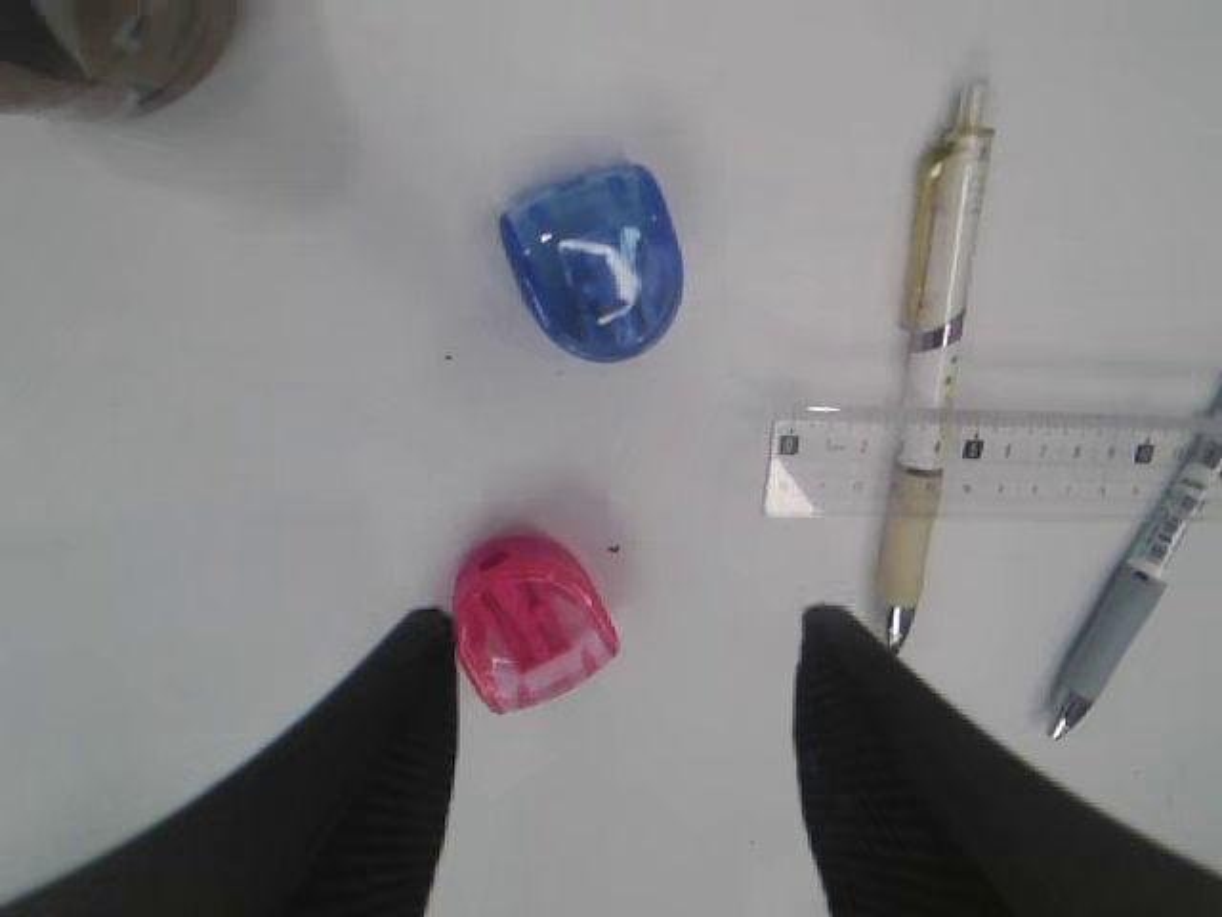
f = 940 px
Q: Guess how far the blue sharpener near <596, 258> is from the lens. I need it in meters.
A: The depth is 0.20 meters.
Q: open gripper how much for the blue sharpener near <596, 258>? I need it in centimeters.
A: Roughly 4 centimeters.
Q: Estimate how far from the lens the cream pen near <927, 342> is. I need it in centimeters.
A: 23 centimeters or so.
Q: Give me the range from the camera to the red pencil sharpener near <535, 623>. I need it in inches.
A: It's about 9 inches away.
